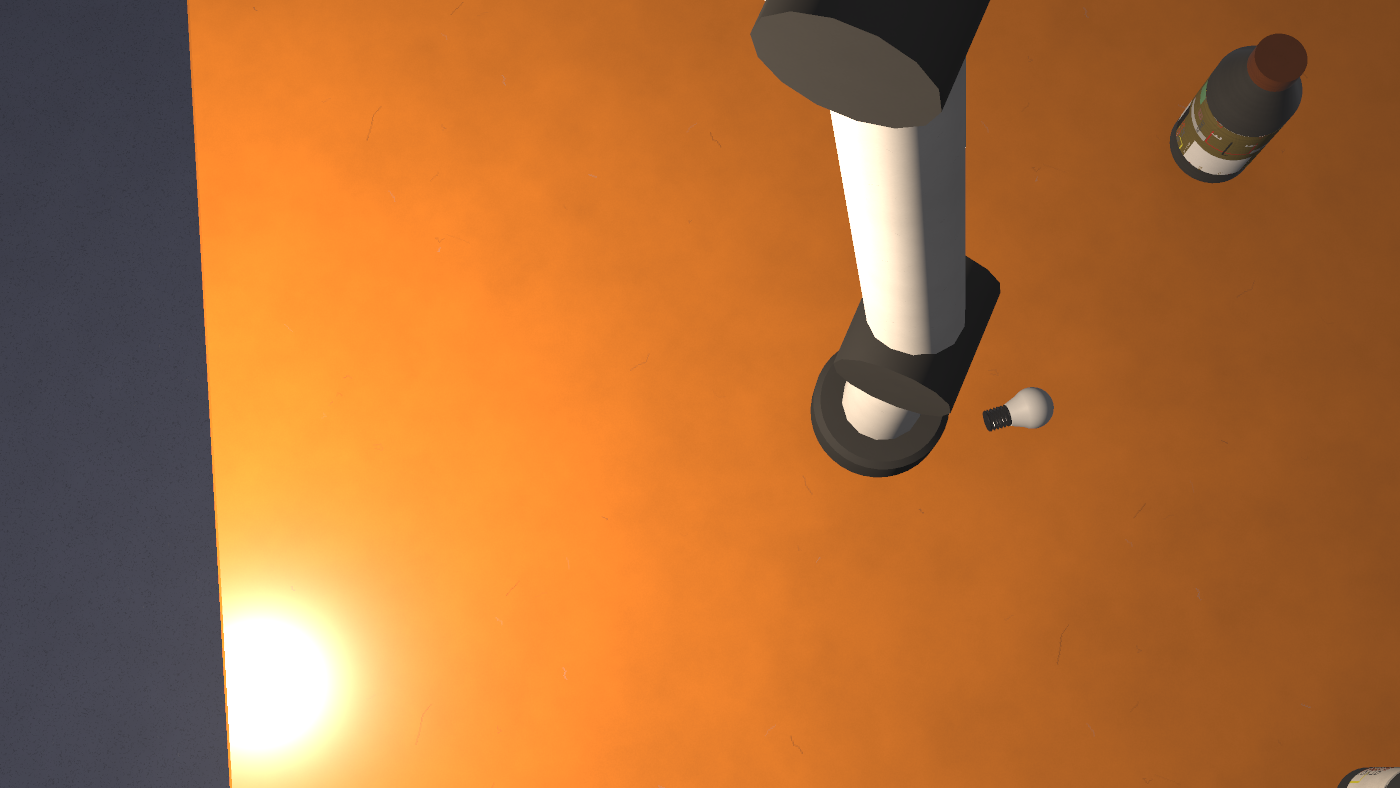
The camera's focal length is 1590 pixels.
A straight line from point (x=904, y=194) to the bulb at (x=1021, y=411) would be 41.1 centimeters long.
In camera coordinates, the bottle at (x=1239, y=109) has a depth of 93.3 centimeters.
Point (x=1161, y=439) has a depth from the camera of 98.8 centimeters.
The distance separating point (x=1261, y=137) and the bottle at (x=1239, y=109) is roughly 3.1 centimeters.
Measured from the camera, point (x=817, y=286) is 101.2 centimeters away.
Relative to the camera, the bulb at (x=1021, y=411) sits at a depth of 97.0 centimeters.
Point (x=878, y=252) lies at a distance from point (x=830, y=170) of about 39.1 centimeters.
